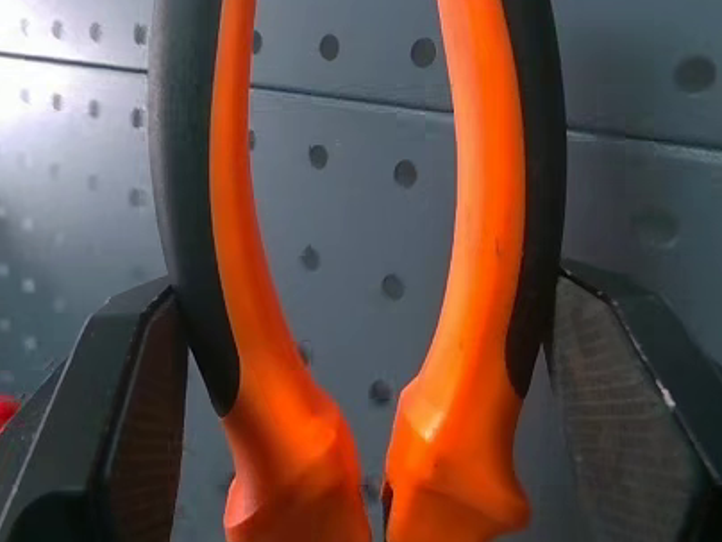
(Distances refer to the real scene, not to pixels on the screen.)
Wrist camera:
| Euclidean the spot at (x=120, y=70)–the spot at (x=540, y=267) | 16.2 cm |
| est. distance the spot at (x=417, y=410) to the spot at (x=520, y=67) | 4.3 cm |
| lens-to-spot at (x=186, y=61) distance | 8.0 cm |
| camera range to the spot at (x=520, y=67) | 8.2 cm |
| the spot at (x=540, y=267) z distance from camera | 8.5 cm |
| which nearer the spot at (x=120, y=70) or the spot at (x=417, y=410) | The spot at (x=417, y=410) |
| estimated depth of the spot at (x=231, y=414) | 8.6 cm |
